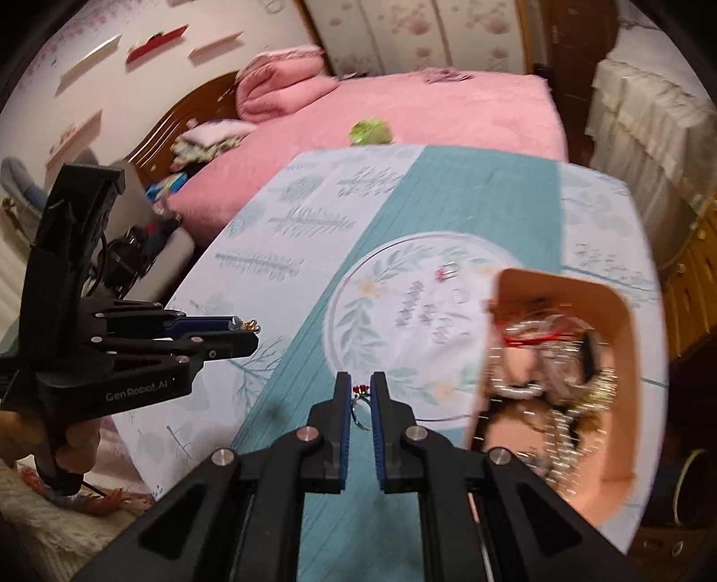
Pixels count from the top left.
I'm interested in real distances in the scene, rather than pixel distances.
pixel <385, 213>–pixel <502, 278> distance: 190 mm
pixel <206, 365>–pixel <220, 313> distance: 74 mm
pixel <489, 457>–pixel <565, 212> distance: 332 mm
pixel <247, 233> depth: 414 mm
